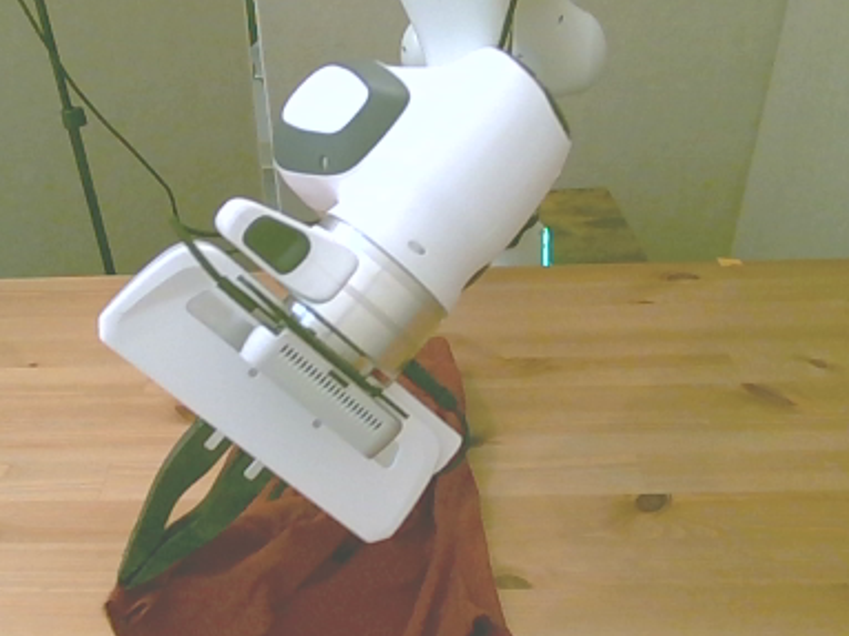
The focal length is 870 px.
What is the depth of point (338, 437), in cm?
48.1
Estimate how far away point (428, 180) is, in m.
0.45
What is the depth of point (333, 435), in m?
0.48
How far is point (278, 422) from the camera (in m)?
0.47
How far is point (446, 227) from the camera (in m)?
0.46
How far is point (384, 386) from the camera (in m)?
0.48
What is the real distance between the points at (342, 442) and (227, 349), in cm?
8.3
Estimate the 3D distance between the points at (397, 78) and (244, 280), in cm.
16.2
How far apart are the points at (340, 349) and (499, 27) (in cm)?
30.5
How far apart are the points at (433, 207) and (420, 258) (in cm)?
2.8
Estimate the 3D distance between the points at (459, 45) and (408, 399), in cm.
30.1
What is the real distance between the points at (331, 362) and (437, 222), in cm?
9.5
